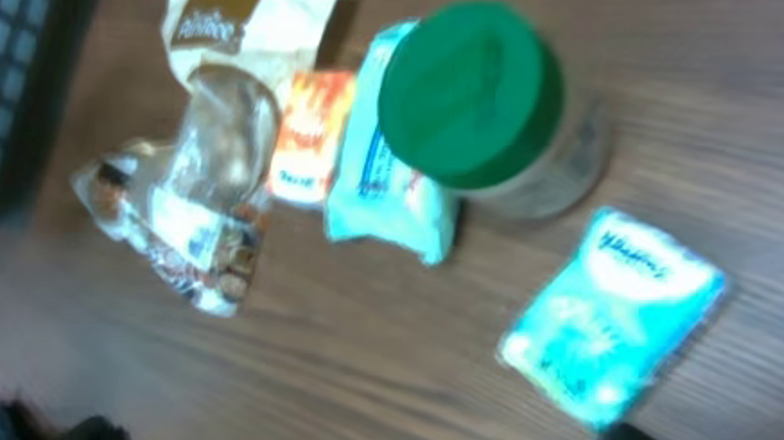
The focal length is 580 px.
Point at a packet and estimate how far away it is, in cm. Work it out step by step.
Pixel: (628, 299)
Edges: (551, 400), (671, 237)
Span in pixels = sqrt((671 - 551)^2 + (400 - 237)^2) = 202 px
Physical span: about 7.5 cm
Depth = focal length * physical span / span in pixels = 580 * 7.5 / 202 = 21.5 cm
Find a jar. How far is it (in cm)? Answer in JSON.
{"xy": [490, 123], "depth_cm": 19.5}
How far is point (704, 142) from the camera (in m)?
0.231
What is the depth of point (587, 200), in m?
0.255
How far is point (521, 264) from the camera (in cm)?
26.8
